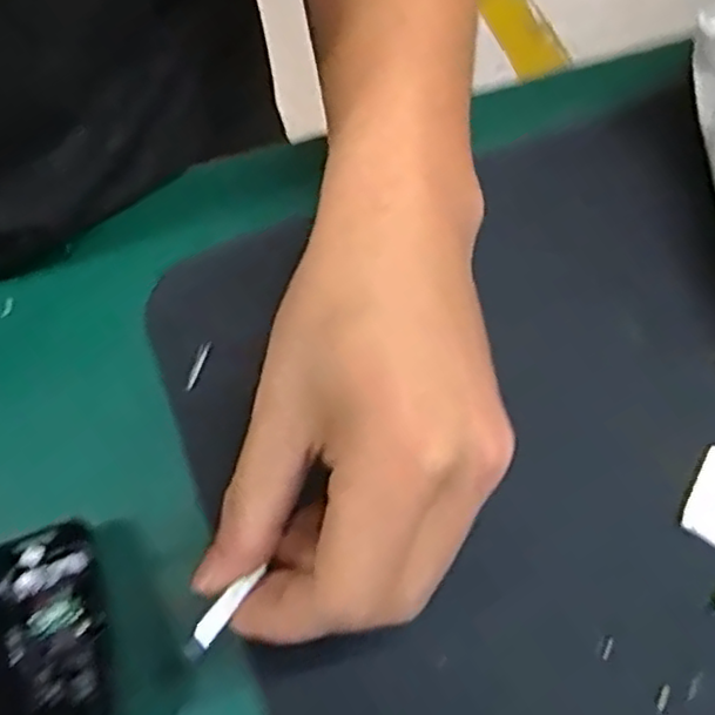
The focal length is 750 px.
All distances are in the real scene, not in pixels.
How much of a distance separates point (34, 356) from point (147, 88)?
0.12 m

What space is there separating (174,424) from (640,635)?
182 mm

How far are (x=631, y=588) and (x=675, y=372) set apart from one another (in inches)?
3.33

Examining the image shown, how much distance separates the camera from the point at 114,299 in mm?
313

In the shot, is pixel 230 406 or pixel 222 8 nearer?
pixel 230 406

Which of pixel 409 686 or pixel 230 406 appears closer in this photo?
pixel 409 686

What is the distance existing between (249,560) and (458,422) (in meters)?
0.07

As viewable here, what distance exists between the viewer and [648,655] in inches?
10.39

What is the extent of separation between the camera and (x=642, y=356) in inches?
11.94

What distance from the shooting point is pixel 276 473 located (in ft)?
0.70

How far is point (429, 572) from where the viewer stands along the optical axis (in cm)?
20.2

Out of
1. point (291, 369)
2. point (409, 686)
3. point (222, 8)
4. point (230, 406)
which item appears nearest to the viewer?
point (291, 369)

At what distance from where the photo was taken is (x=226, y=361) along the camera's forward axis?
0.977ft

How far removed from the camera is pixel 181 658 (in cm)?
26.2

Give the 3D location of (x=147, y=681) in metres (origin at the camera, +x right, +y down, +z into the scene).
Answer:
(-0.069, 0.106, 0.258)

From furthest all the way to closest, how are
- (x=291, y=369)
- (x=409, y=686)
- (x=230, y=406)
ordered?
1. (x=230, y=406)
2. (x=409, y=686)
3. (x=291, y=369)

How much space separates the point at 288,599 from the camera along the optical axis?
20.5 centimetres

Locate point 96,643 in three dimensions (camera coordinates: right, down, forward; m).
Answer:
(-0.087, 0.095, 0.260)

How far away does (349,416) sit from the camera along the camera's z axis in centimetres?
19.1

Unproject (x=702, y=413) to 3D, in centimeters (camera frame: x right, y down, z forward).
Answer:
(13.2, 2.1, 29.3)

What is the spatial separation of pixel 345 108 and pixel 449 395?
10.9 centimetres

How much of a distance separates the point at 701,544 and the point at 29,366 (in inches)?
10.42
